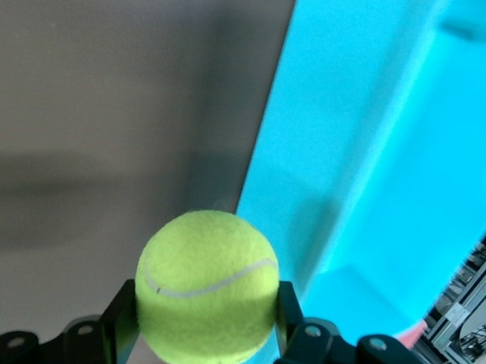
the tennis ball at pixel (208, 292) depth:
131 millimeters
camera range to pixel (138, 320):
143 millimeters
pixel (172, 287) depth estimate:
133 millimeters
real distance pixel (219, 338) to the tennis ball at pixel (208, 292):
17 millimeters
viewer distance to pixel (219, 338):
130 millimeters
pixel (221, 280)-pixel (467, 225) closer to camera:
pixel (221, 280)
